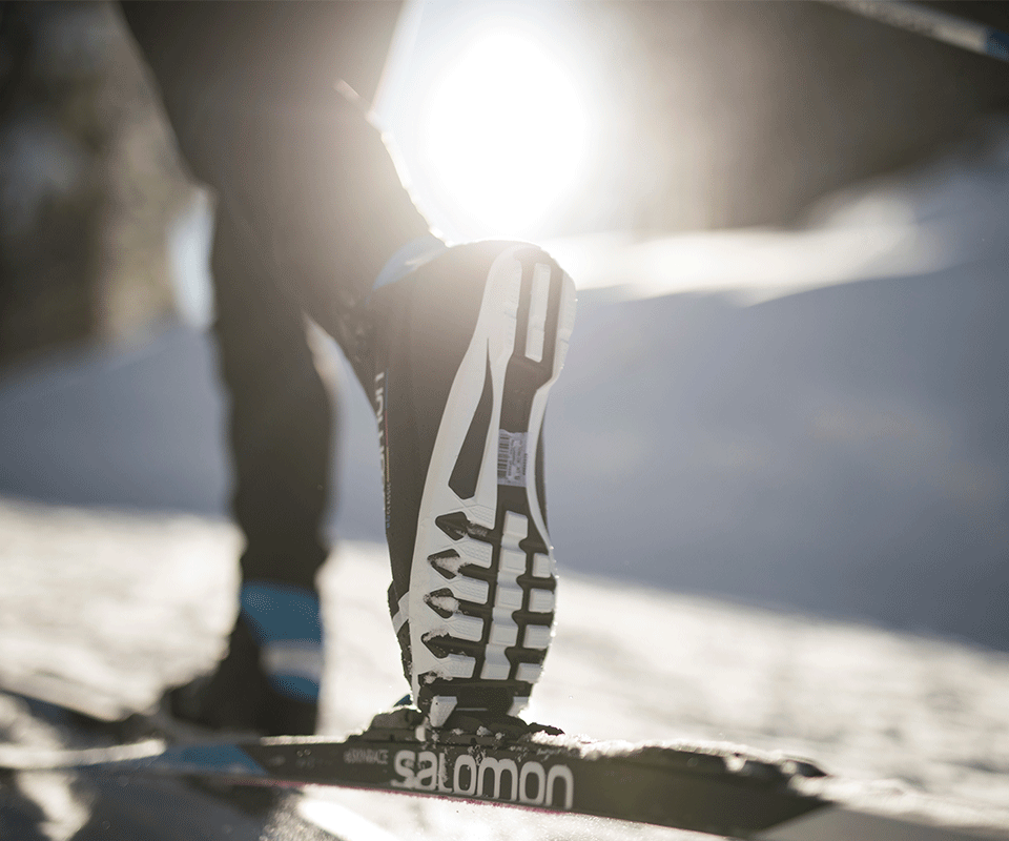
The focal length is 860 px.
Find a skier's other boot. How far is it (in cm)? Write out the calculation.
Location: (469, 466)
Edges: (465, 247), (469, 710)
Span in pixels = √((469 − 465)² + (710 − 247)²) = 463 px
Real span ≈ 28.0 cm
Depth = focal length × real span / span in pixels = 860 × 28.0 / 463 = 52.0 cm
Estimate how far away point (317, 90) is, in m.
0.596
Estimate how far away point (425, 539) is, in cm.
51.4
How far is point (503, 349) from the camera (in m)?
0.524
